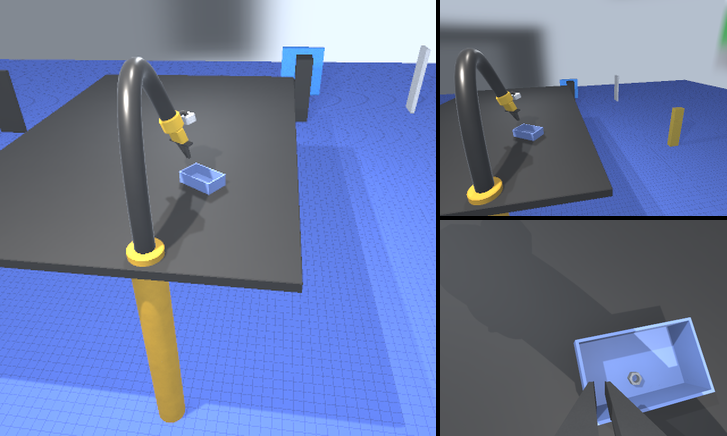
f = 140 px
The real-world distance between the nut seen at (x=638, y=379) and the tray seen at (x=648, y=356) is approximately 3.1 centimeters.
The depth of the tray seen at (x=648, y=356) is 17.4 centimeters.
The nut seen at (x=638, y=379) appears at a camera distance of 16.4 centimeters.
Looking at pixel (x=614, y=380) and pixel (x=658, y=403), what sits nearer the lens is pixel (x=658, y=403).
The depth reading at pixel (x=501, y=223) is 18.7 centimeters.
